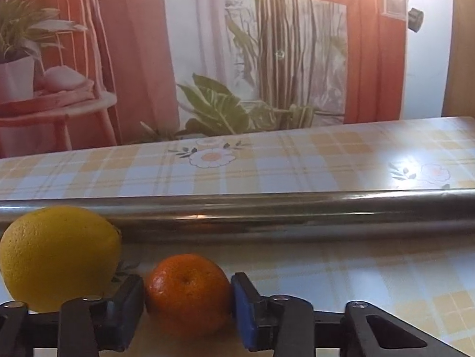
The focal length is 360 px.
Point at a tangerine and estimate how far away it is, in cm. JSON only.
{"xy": [188, 294], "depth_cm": 12.7}
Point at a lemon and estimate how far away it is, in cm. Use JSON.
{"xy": [58, 255], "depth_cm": 15.2}
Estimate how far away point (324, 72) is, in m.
0.507
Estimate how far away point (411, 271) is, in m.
0.164
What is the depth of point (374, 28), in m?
0.453
